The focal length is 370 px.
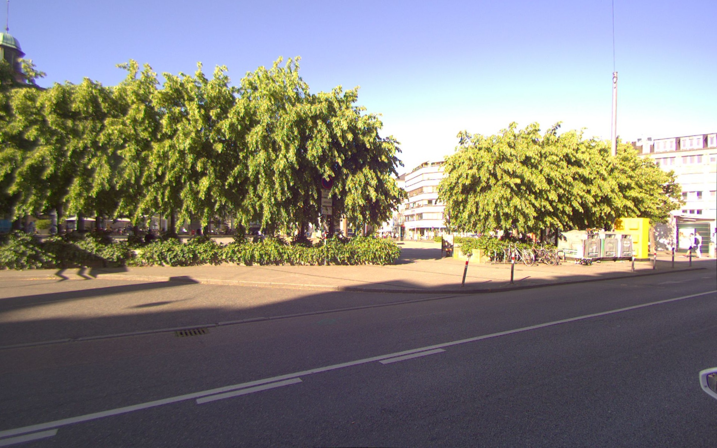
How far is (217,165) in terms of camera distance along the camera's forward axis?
13.7 m

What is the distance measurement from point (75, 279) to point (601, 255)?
2333 centimetres

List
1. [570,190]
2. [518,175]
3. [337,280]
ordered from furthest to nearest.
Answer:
[570,190], [518,175], [337,280]

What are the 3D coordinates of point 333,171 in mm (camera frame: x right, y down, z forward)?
(-1167, -2205, 15333)

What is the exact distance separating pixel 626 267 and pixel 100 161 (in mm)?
21141

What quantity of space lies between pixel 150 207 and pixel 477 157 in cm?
1453

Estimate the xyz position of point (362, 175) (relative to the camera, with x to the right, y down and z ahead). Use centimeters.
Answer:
(4, -209, 1555)

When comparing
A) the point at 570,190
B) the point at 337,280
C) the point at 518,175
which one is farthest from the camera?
the point at 570,190

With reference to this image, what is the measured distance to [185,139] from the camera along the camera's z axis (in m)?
12.2

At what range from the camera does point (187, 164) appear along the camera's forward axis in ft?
43.4

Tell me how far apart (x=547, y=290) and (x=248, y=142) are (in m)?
10.7

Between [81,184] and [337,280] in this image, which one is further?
[81,184]

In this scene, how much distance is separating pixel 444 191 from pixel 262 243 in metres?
10.3

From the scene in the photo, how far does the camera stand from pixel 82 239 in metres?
13.7

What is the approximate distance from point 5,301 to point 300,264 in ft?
28.0

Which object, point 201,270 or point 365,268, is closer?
point 201,270

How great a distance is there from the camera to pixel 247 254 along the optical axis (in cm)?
1452

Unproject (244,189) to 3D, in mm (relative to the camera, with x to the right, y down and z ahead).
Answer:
(-4676, -1445, 14747)

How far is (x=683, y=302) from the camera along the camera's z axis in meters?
7.92

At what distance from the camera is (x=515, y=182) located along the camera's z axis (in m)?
18.6

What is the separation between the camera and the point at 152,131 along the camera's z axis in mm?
13399

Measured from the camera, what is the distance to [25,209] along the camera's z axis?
41.5 feet

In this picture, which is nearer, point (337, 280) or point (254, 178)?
point (337, 280)
